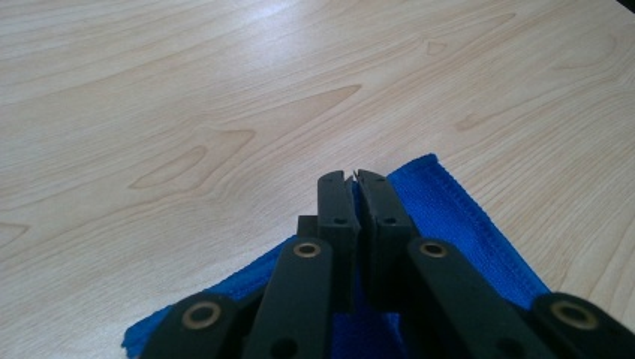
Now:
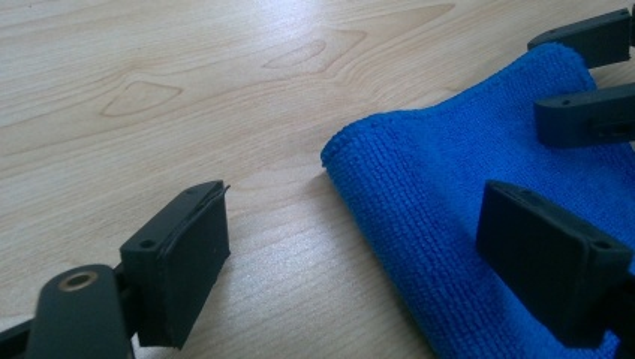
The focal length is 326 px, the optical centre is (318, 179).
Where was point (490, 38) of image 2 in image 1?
[394, 123]
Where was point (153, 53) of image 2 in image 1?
[1, 182]
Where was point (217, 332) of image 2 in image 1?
out of view
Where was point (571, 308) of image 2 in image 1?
on the gripper
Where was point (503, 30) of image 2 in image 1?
[411, 112]
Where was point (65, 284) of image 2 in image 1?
on the gripper
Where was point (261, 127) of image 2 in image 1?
[115, 267]
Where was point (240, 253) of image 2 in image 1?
out of view
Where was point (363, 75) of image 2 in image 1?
[242, 187]
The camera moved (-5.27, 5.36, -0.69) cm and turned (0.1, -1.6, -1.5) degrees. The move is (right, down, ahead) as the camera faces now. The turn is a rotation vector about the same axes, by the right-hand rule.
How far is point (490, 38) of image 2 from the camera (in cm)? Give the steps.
In image 1: (394, 123)
Lens distortion: small
Without the rotation = (394, 123) rotated by (-0.1, 1.6, 1.5) degrees = (405, 125)
Shift in y = 125 - 38 = 87 px
Pixels from centre = 125 - 179 = -54 px
Depth = (focal length * move down - pixels from centre * move ahead) / shift = (326 * 5.36 - (-54) * (-0.69)) / 87 = (1747.36 - 37.26) / 87 = 1710.1 / 87 = 19.7 cm
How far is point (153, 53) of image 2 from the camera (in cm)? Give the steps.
In image 1: (1, 182)
Lens distortion: small
Without the rotation = (1, 182) rotated by (-0.1, 1.6, 1.5) degrees = (18, 175)
Shift in x = 18 - 153 = -135 px
Pixels from centre = 18 - 318 = -300 px
Depth = (focal length * move right - pixels from centre * move ahead) / shift = (326 * (-5.27) - (-300) * (-0.69)) / (-135) = (-1718.02 - 207) / (-135) = -1925.02 / (-135) = 14.3 cm
